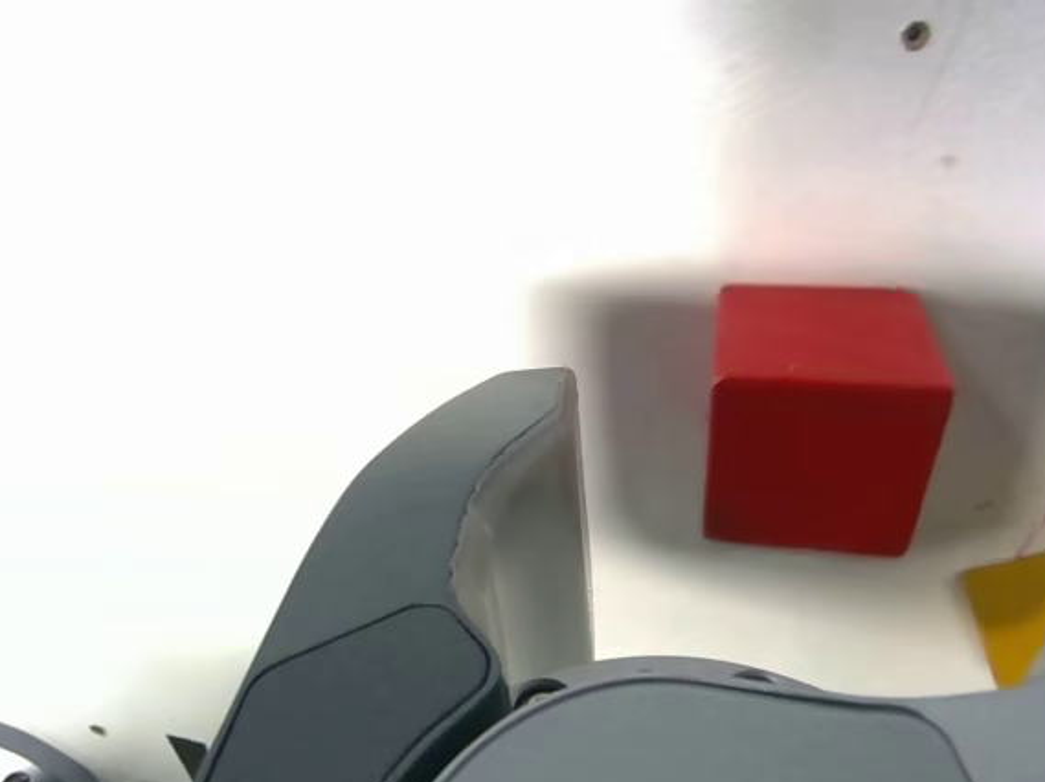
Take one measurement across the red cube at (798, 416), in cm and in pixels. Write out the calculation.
Actual size ≈ 3.8 cm
Edge pixels: (712, 411), (946, 427)
Size in pixels = √((946 - 712)² + (427 - 411)²) = 235 px
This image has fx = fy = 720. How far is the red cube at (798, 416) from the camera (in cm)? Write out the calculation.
Depth = focal length · actual size / size in pixels = 720 · 3.8 / 235 = 11.6 cm
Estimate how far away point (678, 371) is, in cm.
17.1
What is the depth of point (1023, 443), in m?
0.164
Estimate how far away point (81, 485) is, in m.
0.241
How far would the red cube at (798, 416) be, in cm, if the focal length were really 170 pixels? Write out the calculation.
Depth = focal length · actual size / size in pixels = 170 · 3.8 / 235 = 2.7 cm
